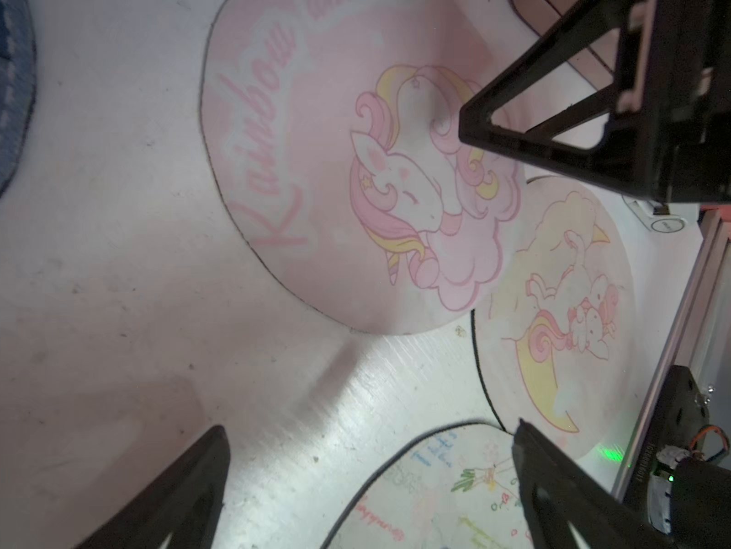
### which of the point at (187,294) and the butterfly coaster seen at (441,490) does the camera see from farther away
the butterfly coaster seen at (441,490)

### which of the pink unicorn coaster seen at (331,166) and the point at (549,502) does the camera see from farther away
the pink unicorn coaster seen at (331,166)

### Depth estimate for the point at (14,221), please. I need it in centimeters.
9.1 cm

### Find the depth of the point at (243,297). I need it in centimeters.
11.9 cm

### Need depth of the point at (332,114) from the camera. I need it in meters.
0.139 m

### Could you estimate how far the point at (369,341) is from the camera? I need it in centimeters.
14.2 cm

